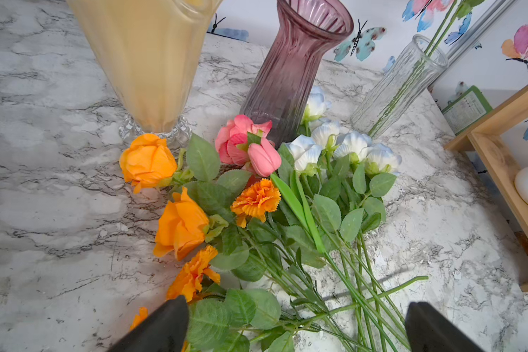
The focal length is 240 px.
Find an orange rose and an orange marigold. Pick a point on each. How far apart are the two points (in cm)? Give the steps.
Orange rose: at (148, 164), depth ≈ 28.1 cm
Orange marigold: at (258, 199), depth ≈ 27.9 cm
Gap across the image ≈ 13.7 cm
Depth gap = 28.1 − 27.9 = 0.2 cm
Straight-line distance = √(gap across the image² + depth gap²) = √(13.7² + 0.2²) = 13.7 cm
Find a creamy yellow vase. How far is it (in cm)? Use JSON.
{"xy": [143, 7], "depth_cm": 16.6}
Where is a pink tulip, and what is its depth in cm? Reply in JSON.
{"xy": [233, 137], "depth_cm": 32.7}
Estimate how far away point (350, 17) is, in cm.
28.6
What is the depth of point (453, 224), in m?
0.528
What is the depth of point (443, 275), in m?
0.447
